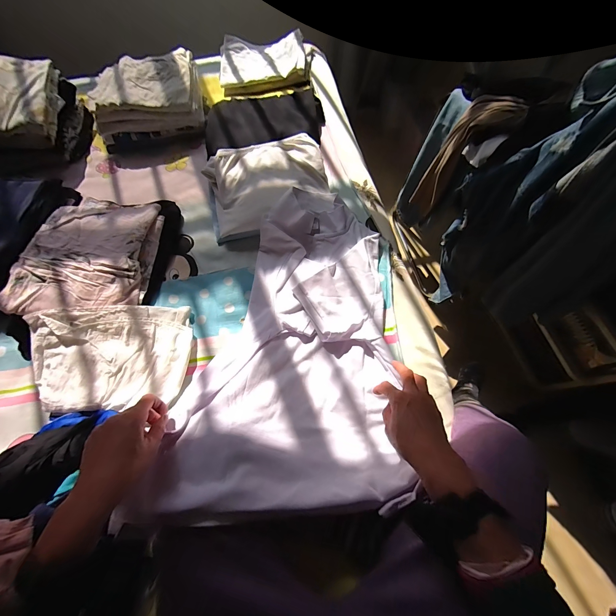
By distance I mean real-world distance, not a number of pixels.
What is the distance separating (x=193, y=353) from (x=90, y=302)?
236 millimetres

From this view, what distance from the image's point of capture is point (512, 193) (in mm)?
664

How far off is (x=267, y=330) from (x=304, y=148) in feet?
1.636

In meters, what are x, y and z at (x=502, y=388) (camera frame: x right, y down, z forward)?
(0.702, 0.290, 1.004)

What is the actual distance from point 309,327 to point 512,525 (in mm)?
405

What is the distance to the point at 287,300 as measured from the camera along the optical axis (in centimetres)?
60.7

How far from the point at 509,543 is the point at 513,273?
2.319ft

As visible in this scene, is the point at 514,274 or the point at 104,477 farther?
the point at 514,274

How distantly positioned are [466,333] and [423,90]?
1241 millimetres

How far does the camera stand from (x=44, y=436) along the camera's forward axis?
483 mm

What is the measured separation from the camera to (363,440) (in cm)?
50.3

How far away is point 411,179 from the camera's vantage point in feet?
3.387

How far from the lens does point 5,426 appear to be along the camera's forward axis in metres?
0.545

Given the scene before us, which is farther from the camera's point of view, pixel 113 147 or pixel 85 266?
pixel 113 147

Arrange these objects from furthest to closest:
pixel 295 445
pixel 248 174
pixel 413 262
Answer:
1. pixel 413 262
2. pixel 248 174
3. pixel 295 445

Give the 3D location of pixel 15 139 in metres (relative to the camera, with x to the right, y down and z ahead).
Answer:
(-0.766, -0.440, 0.729)

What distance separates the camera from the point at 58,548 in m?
0.269

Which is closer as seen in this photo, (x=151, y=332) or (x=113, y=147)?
(x=151, y=332)

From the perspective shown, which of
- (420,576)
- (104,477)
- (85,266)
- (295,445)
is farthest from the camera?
(85,266)

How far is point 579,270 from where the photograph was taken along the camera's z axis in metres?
0.708

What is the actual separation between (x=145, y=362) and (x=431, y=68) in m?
1.739

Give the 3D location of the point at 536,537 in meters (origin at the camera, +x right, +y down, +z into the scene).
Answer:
(0.294, 0.295, 0.358)

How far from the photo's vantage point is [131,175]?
793 mm
